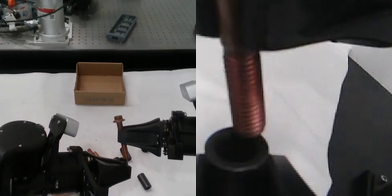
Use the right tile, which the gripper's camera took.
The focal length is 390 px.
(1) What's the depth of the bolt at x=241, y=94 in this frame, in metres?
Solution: 0.101 metres from the camera.
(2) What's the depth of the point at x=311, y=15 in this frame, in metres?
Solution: 0.107 metres from the camera.
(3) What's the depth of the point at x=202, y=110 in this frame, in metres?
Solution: 0.342 metres from the camera.
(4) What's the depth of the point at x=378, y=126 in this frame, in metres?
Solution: 0.552 metres from the camera.
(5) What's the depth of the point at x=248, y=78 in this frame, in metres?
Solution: 0.100 metres from the camera.
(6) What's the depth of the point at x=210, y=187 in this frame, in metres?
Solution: 0.104 metres from the camera.
